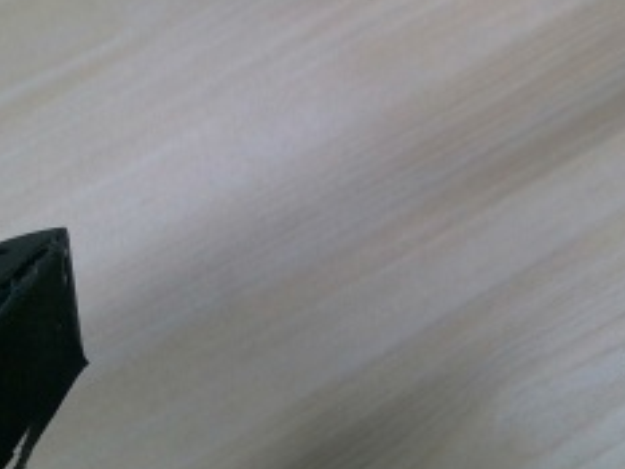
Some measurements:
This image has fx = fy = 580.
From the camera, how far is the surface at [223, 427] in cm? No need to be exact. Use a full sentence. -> The distance between the lens and the surface at [223, 427] is 15 cm.
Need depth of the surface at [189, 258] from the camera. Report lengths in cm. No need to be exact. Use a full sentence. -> The depth of the surface at [189, 258] is 16 cm.
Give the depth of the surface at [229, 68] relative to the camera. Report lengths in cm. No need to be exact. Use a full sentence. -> The estimated depth of the surface at [229, 68] from the camera is 17 cm.
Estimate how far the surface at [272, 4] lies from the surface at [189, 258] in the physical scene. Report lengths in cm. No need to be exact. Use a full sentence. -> The estimated distance from the surface at [272, 4] to the surface at [189, 258] is 8 cm.
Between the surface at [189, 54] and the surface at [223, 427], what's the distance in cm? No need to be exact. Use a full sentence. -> The distance separating the surface at [189, 54] and the surface at [223, 427] is roughly 11 cm.
